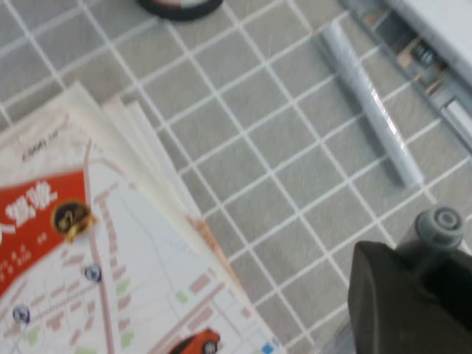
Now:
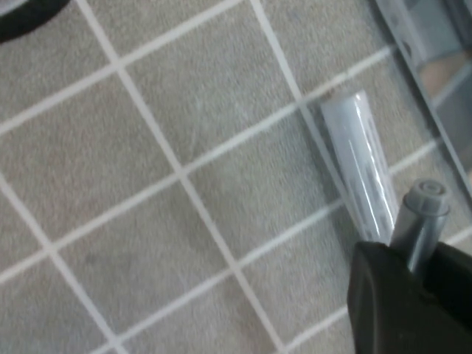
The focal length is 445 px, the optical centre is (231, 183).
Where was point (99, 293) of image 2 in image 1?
[238, 111]
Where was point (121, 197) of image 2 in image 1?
[245, 71]
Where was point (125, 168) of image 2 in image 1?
[245, 59]
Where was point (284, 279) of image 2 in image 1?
[318, 106]
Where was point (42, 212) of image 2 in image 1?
[215, 77]
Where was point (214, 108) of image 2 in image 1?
[280, 34]
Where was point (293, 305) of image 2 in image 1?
[324, 119]
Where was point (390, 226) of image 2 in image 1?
[363, 75]
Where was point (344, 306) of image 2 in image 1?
[349, 120]
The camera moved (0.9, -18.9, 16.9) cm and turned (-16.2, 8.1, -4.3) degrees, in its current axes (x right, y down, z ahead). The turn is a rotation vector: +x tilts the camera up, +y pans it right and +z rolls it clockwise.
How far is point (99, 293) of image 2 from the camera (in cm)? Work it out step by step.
In image 1: (238, 111)
Lens distortion: small
Corrected for the turn = (238, 111) rotated by (16.2, -8.1, 4.3) degrees = (183, -31)
Disparity in y = -31 - 293 = -324 px
Pixels from centre = -31 - 183 = -214 px
Depth = (focal length × move down - pixels from centre × move ahead) / disparity = (445 × (-18.9) - (-214) × 16.9) / (-324) = (-8410.5 - (-3616.6)) / (-324) = -4793.9 / (-324) = 14.8 cm
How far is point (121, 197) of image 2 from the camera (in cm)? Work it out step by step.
In image 1: (245, 71)
Lens distortion: small
Corrected for the turn = (245, 71) rotated by (16.2, -8.1, 4.3) degrees = (194, -79)
Disparity in y = -79 - 197 = -276 px
Pixels from centre = -79 - 183 = -262 px
Depth = (focal length × move down - pixels from centre × move ahead) / disparity = (445 × (-18.9) - (-262) × 16.9) / (-276) = (-8410.5 - (-4427.8)) / (-276) = -3982.7 / (-276) = 14.4 cm
